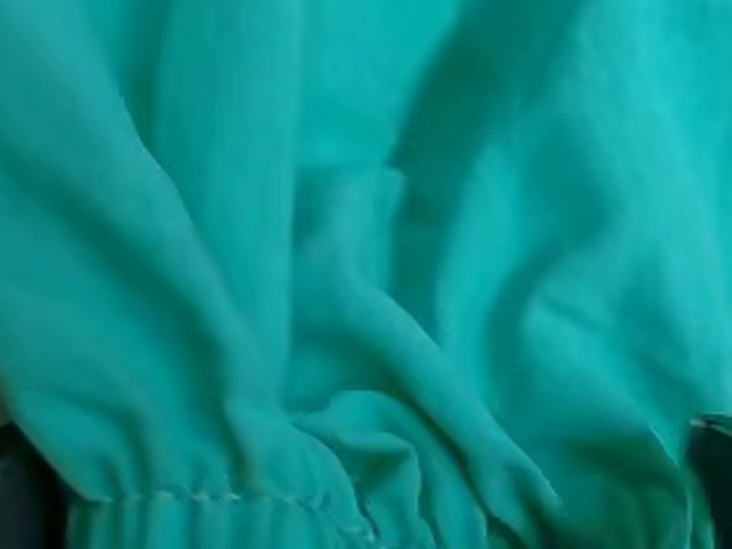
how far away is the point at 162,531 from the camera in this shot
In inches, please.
3.0 inches from the camera.
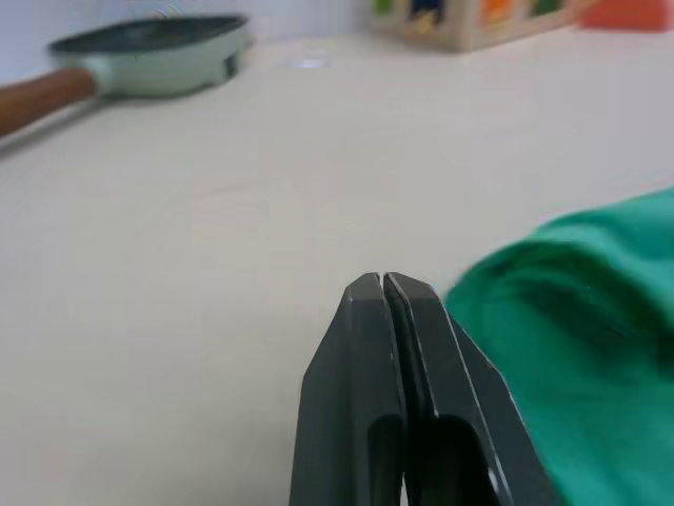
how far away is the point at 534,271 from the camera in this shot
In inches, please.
6.1 inches from the camera.
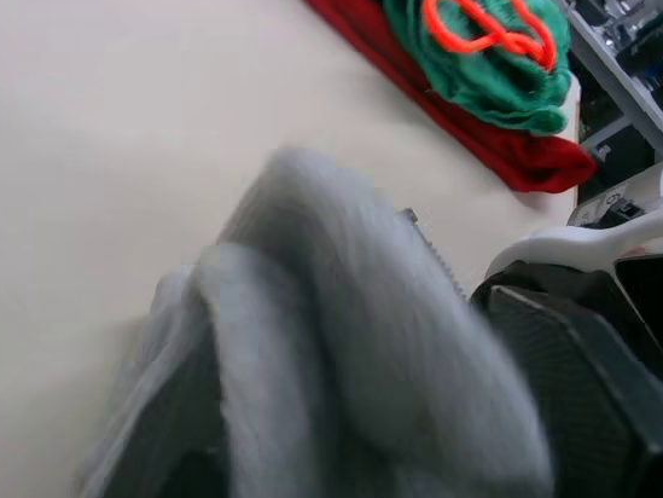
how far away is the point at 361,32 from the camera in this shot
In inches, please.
11.7 inches from the camera.
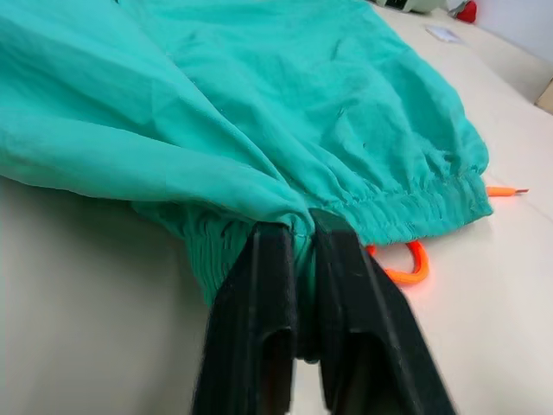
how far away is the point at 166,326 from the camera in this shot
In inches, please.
4.8 inches from the camera.
